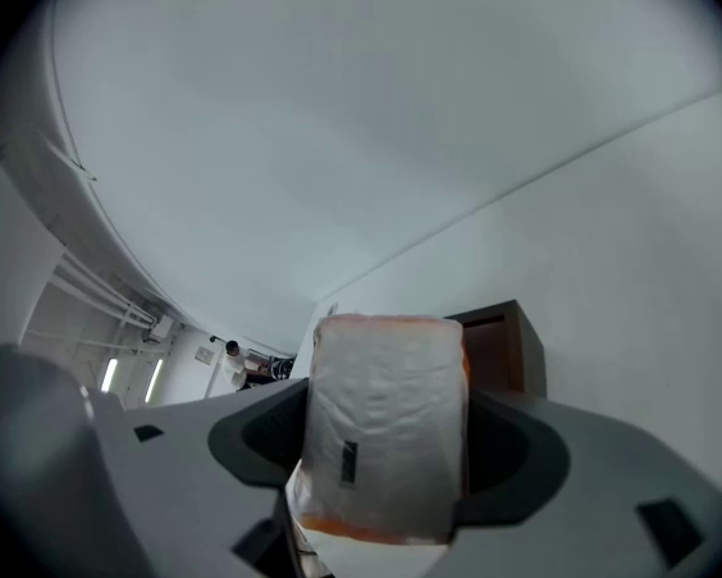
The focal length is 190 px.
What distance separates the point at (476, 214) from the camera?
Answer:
Somewhere near 31.1cm.
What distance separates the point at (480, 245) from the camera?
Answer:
Somewhere near 27.7cm.
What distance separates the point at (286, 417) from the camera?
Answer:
Somewhere near 6.5cm.
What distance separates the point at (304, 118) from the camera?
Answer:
Somewhere near 24.9cm.
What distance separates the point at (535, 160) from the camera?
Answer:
Somewhere near 19.8cm.
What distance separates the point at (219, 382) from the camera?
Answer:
Somewhere near 385.0cm.
